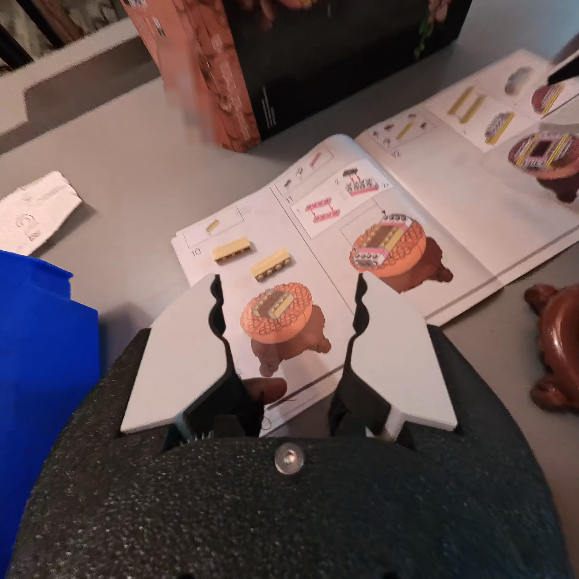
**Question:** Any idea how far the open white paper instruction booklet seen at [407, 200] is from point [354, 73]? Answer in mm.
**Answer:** Approx. 147mm

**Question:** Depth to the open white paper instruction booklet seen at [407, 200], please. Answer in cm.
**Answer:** Approx. 19.6cm

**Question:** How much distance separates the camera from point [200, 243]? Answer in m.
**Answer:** Approx. 0.215m

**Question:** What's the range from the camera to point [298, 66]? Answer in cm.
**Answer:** Approx. 20.7cm

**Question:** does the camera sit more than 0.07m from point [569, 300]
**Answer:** Yes

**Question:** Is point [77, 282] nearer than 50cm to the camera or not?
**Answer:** Yes

